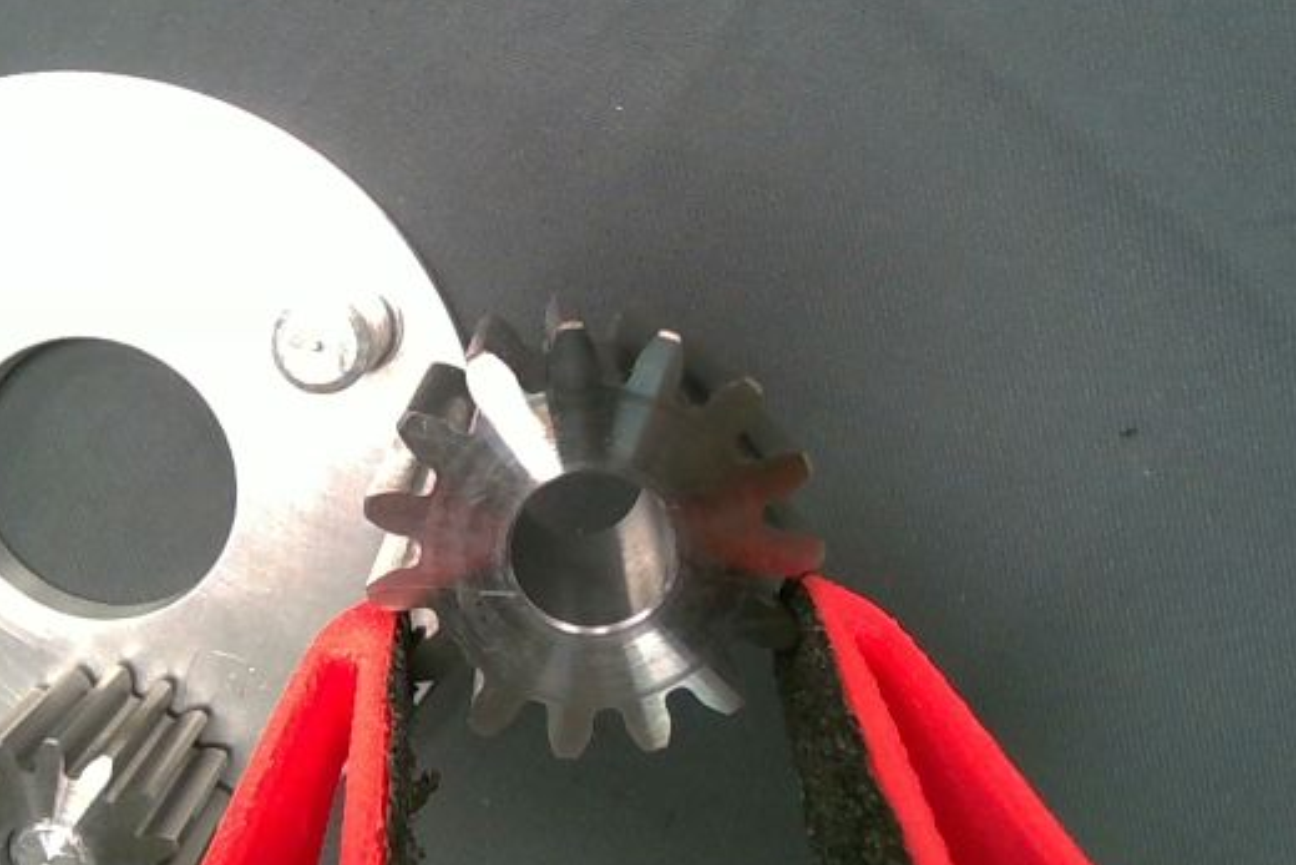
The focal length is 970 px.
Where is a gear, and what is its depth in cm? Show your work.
Pixel: (532, 442)
Opposite edges: (477, 726), (685, 359)
Span in the image = √((685 − 477)² + (726 − 359)²) = 422 px
Actual span ≈ 3.9 cm
Depth = focal length × actual span / span in the image = 970 × 3.9 / 422 = 9.0 cm
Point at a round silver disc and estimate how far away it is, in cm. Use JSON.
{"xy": [11, 218], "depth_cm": 15.8}
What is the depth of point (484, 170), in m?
0.162
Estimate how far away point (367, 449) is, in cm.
16.2
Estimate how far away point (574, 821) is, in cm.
18.1
